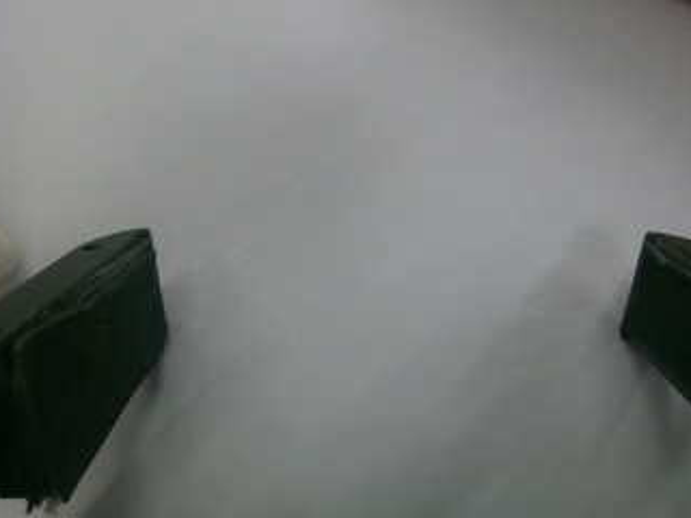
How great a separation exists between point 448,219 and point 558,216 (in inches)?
1.02

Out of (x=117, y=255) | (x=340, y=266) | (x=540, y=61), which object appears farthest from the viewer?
(x=540, y=61)

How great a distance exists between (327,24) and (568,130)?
7.2 centimetres

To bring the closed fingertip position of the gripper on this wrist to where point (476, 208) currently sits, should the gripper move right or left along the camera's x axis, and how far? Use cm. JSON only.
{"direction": "right", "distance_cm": 2.2}

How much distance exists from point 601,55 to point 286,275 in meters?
0.10

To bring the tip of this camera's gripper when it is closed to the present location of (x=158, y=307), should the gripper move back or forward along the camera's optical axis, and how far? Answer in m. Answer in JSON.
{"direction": "back", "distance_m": 0.023}

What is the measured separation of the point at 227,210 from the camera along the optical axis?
0.11m

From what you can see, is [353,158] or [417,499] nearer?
[417,499]

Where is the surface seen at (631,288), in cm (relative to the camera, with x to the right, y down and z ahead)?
(5.2, 0.5, 8.2)

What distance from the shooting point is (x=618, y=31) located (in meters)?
0.12

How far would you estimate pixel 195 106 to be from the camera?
0.11 meters

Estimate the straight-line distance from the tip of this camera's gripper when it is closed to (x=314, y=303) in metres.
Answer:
0.02

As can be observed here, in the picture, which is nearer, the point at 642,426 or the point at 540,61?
the point at 642,426

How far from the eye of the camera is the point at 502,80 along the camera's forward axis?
12.3 cm

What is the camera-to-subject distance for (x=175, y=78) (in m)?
0.11

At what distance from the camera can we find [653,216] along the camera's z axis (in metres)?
0.10

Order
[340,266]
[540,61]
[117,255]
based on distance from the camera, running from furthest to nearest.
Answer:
[540,61]
[340,266]
[117,255]

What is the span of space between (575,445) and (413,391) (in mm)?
32

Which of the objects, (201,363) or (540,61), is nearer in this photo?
(201,363)

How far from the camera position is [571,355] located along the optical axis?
0.10 metres

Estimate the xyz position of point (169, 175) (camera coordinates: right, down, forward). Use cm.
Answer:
(-3.7, -1.8, 10.1)

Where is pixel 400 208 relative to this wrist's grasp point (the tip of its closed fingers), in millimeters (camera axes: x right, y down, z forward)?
(4, -7, 1)

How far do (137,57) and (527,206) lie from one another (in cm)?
10.0

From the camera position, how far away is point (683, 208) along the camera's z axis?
0.10 meters

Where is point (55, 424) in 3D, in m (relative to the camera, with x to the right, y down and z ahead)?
(-0.037, 0.021, 0.060)

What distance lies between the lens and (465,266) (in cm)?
10.3

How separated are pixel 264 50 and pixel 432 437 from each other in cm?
10.5
